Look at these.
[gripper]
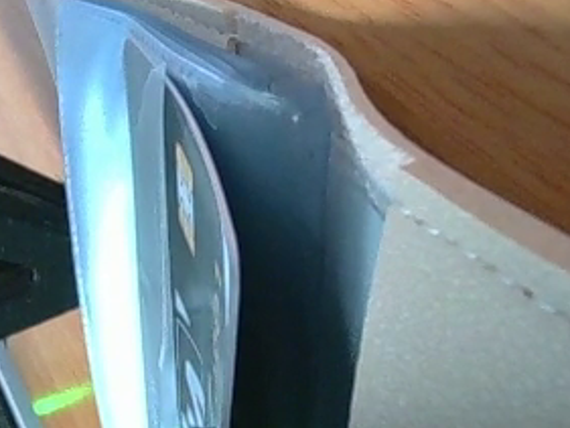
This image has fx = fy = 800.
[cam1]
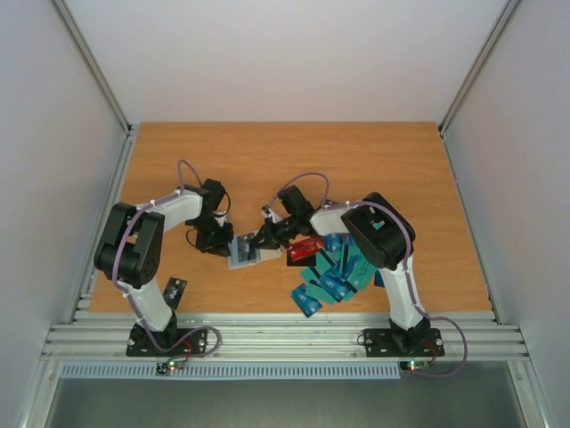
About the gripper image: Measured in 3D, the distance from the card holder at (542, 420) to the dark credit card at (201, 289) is 2.0 in.
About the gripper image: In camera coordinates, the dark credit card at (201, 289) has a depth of 4.0 in.
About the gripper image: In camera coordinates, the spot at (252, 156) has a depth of 3.5 in.
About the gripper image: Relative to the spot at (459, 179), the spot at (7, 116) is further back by 5.8 in.
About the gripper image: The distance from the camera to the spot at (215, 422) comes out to 3.7 in.
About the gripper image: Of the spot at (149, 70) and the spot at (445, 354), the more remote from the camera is the spot at (149, 70).
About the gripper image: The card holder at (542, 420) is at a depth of 2.4 in.
